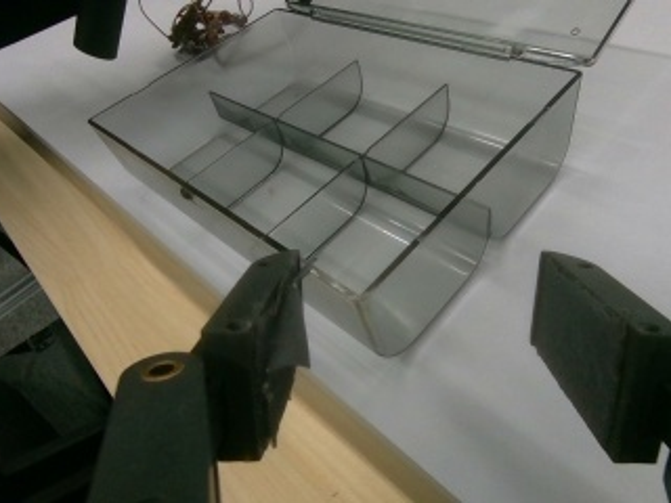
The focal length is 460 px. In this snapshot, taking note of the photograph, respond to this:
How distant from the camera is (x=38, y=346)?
383 millimetres

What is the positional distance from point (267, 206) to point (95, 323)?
0.330 ft

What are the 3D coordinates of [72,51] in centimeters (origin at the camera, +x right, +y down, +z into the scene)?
(-23.5, -18.0, 43.0)

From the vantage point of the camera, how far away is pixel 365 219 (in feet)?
0.631

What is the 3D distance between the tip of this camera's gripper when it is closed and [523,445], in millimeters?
65

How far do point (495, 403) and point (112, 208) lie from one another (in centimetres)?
24.8

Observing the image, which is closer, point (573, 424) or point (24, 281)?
point (573, 424)

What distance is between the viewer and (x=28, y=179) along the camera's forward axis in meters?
0.338

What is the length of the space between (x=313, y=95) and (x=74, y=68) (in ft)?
0.902

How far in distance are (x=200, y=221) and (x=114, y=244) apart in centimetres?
9.1

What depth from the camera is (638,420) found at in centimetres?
6.5

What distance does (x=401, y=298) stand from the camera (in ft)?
0.441

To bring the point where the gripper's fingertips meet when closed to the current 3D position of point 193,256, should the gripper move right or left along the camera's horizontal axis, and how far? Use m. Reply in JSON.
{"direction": "left", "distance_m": 0.082}

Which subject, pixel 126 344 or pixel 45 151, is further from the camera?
pixel 45 151

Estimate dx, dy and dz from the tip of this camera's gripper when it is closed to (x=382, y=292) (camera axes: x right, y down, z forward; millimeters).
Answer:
(-6, 5, 13)

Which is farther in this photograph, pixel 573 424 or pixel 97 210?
pixel 97 210

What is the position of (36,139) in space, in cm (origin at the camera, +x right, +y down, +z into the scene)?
(-21.6, -8.2, 35.1)

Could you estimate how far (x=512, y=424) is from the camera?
0.133m

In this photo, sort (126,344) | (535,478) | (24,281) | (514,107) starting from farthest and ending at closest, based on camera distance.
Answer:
(24,281)
(126,344)
(514,107)
(535,478)

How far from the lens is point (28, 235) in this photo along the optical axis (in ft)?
0.962

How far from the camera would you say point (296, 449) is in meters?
0.158

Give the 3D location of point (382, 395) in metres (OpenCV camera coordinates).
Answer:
(0.016, 0.047, 0.149)

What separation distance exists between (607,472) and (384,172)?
12.7cm

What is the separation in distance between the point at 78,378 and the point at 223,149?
208mm

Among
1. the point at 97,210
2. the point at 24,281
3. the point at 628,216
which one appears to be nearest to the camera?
the point at 628,216

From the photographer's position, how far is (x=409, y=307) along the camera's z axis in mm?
141

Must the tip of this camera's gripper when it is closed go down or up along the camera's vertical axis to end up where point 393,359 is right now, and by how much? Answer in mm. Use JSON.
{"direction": "down", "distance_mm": 31}
